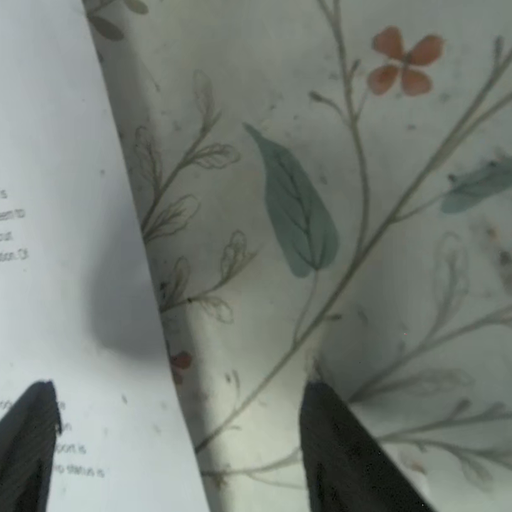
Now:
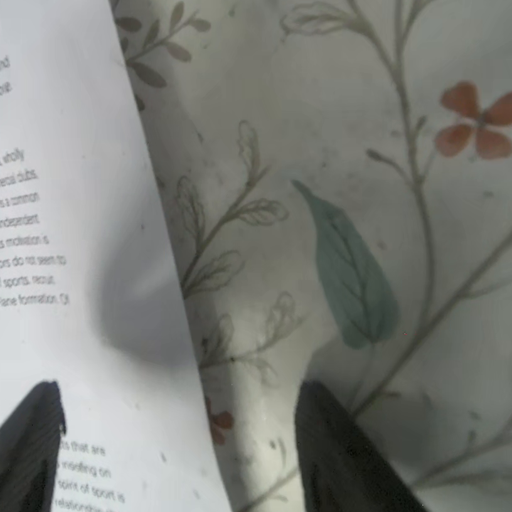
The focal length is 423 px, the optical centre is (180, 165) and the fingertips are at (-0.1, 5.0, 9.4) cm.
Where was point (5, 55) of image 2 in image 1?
out of view
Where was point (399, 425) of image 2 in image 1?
[340, 345]
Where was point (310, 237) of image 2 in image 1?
[260, 176]
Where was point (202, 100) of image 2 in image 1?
[159, 51]
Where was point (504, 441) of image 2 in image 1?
[428, 347]
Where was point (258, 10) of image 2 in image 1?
out of view
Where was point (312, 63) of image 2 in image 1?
[260, 13]
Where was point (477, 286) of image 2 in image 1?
[404, 210]
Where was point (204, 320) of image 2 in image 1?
[163, 264]
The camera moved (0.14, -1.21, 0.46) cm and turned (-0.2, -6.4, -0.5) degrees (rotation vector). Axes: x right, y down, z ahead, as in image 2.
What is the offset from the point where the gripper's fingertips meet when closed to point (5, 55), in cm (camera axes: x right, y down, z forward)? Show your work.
Same point in image 1: out of view, so can't triangulate
Depth ≈ 11.4 cm
Right of the camera ≈ -4.7 cm
Down from the camera ≈ -2.8 cm
Offset = (right, down, depth) - fingertips = (-4.7, -2.8, 11.4) - (-0.1, 5.0, 9.4) = (-4.6, -7.8, 2.0) cm
Would the fingertips close on that exact spot? no
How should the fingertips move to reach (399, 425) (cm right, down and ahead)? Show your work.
Same point in image 1: (340, 345)
Lens distortion: small
Corrected for the turn = (340, 345) rotated by (0.2, 6.4, 0.5) degrees = (395, 354)
Parallax in y = 354 - 425 = -71 px
Pixels from centre = 354 - 165 = 189 px
Depth = (focal length · move down - pixels from centre · move ahead) / parallax = (423 · (-1.21) - 189 · 0.46) / (-71) = (-511.83 - 86.94) / (-71) = -598.77 / (-71) = 8.4 cm
Right of the camera ≈ 4.4 cm
Down from the camera ≈ 4.9 cm
Offset = (right, down, depth) - fingertips = (4.4, 4.9, 8.4) - (-0.1, 5.0, 9.4) = (4.5, -0.1, -1.0) cm
Would the fingertips close on that exact spot? maybe
